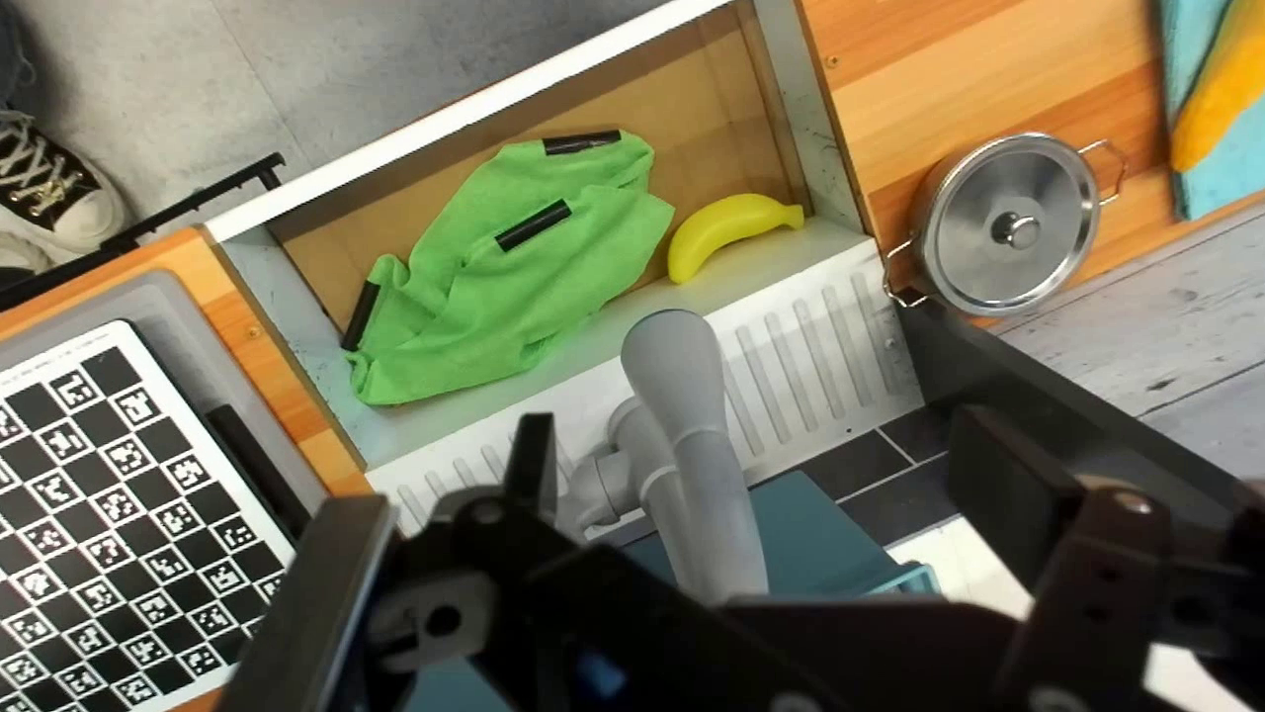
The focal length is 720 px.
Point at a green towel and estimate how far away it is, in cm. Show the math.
Pixel: (480, 305)
Opposite edges: (356, 392), (649, 147)
Apparent size = √((649 − 356)² + (392 − 147)²) = 382 px
Actual size ≈ 24.7 cm
Depth = focal length × actual size / apparent size = 720 × 24.7 / 382 = 46.6 cm
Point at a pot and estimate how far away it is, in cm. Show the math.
Pixel: (1008, 204)
Opposite edges: (996, 317), (1014, 135)
Apparent size = √((1014 − 996)² + (317 − 135)²) = 183 px
Actual size ≈ 9.6 cm
Depth = focal length × actual size / apparent size = 720 × 9.6 / 183 = 37.8 cm
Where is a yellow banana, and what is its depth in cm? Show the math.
Pixel: (744, 214)
Opposite edges: (668, 256), (780, 204)
Apparent size = √((780 − 668)² + (256 − 204)²) = 123 px
Actual size ≈ 8.0 cm
Depth = focal length × actual size / apparent size = 720 × 8.0 / 123 = 46.8 cm
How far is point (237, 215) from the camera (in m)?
0.38
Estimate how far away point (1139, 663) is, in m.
0.08
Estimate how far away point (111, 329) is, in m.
0.34
